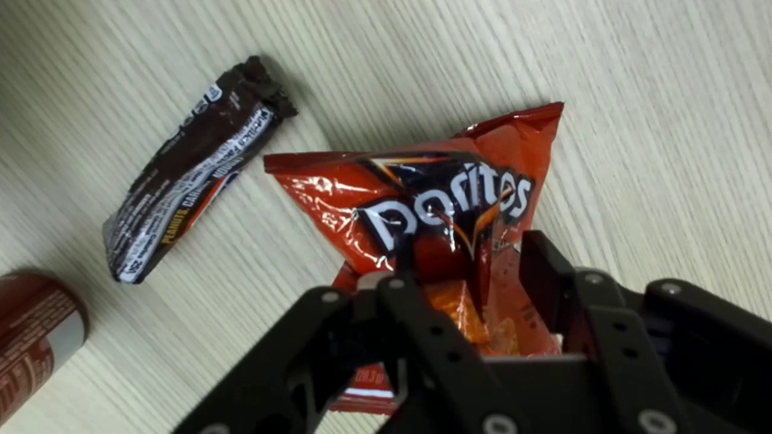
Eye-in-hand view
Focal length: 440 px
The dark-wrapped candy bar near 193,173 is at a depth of 20 cm.
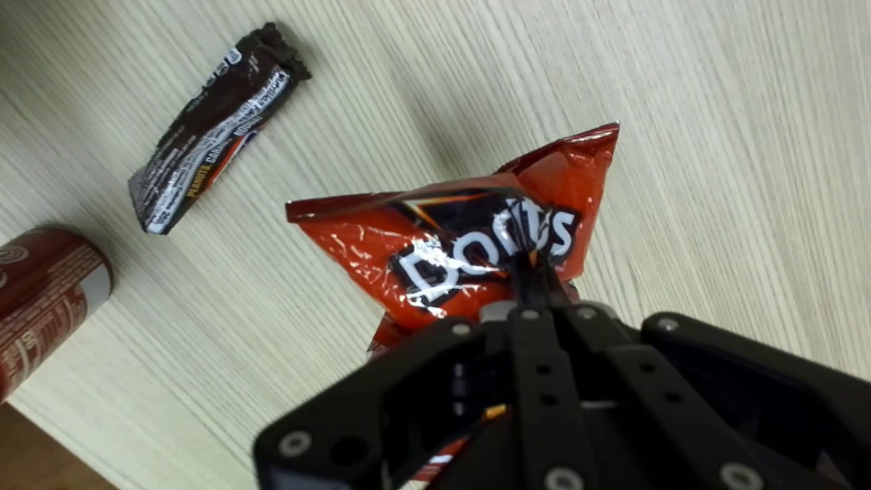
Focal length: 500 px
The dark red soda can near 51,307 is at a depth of 24 cm.
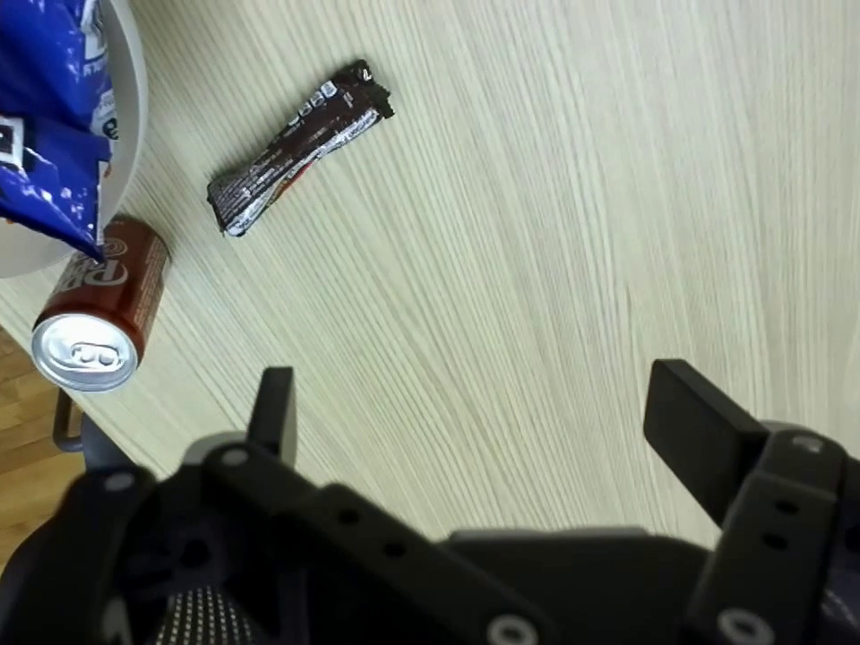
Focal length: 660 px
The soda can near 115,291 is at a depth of 35 cm.
